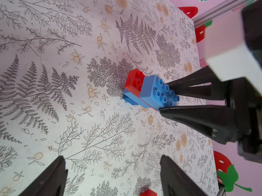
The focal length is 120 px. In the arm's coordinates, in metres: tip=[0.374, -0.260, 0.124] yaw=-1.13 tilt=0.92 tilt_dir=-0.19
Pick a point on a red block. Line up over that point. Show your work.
Red block: pixel (135, 83)
Going straight down, the gripper lands at: (69, 141)
Offset right in the picture: about 0.079 m
Offset up in the picture: about 0.082 m
Picture right, in the arm's axes = (cos(yaw), sin(yaw)) = (cos(-1.13), sin(-1.13)) = (0.427, -0.904)
Picture up, in the arm's axes = (-sin(yaw), cos(yaw)) = (0.904, 0.427)
Move = offset right * picture right + offset up * picture up = 0.079 * (0.427, -0.904) + 0.082 * (0.904, 0.427) = (0.108, -0.036) m
Goal = tip + move = (0.374, -0.260) + (0.108, -0.036) = (0.482, -0.296) m
Distance to move = sqrt(0.108^2 + (-0.036)^2) = 0.114 m
Lined up already (within 0.02 m)? 0.114 >= 0.02, so no
